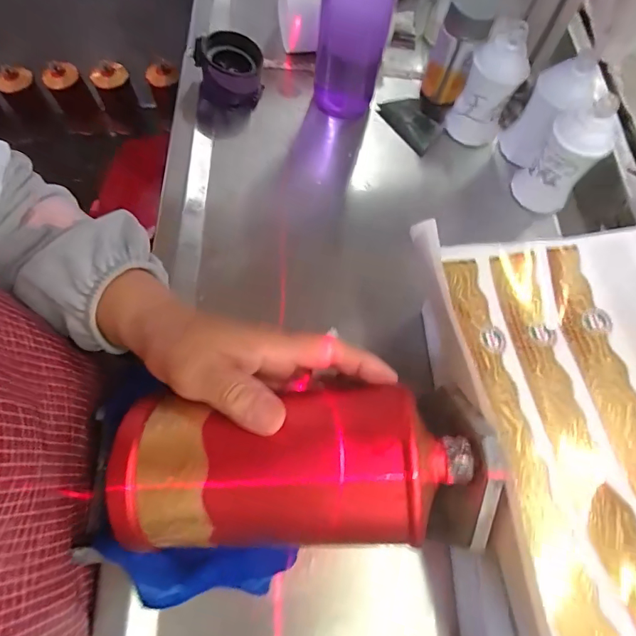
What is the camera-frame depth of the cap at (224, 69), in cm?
48.3
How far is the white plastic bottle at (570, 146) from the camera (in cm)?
43.3
